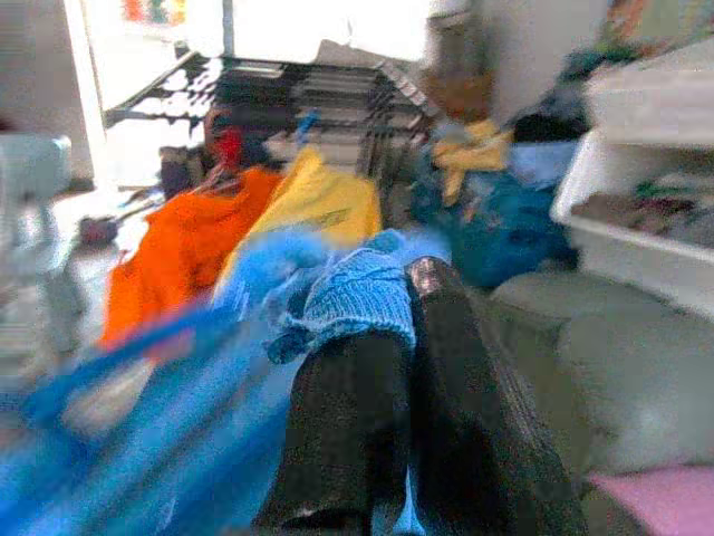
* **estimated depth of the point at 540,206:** 93.5 cm
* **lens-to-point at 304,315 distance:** 7.5 cm
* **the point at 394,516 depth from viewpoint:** 6.5 cm
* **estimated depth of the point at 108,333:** 60.5 cm
